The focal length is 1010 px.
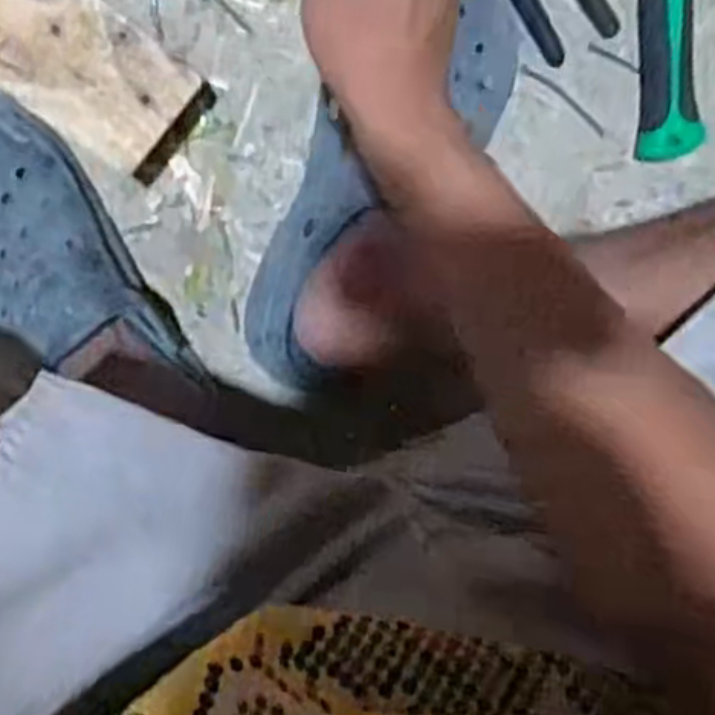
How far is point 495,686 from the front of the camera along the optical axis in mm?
424

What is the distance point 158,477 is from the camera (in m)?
0.436

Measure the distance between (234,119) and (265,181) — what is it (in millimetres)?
47

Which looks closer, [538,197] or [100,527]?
[100,527]

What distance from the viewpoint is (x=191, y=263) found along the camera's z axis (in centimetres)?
69.3

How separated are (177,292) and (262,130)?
126mm

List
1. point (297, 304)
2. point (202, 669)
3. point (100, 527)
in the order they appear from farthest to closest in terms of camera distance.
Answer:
point (297, 304) > point (100, 527) > point (202, 669)

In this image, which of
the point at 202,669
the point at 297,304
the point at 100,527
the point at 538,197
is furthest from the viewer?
the point at 538,197

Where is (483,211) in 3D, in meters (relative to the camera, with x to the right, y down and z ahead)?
(0.051, -0.061, 0.423)

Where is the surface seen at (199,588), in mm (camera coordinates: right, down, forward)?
(-68, 96, 433)

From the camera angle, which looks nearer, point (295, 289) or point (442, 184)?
point (442, 184)

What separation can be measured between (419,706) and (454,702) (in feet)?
0.046

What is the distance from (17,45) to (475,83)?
279mm

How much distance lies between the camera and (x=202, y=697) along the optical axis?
14.04 inches

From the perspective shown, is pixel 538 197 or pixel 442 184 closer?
pixel 442 184

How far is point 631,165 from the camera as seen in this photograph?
0.711m

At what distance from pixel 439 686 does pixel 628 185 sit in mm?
420

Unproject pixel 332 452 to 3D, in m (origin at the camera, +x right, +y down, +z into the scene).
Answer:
(-0.020, 0.065, 0.721)

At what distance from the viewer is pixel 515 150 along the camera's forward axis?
0.704 metres

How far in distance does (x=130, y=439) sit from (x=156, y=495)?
0.087 feet

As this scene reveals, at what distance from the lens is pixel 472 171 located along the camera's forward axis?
0.422 meters

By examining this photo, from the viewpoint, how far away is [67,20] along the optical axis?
558 mm

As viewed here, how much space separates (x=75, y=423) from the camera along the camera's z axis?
0.415m
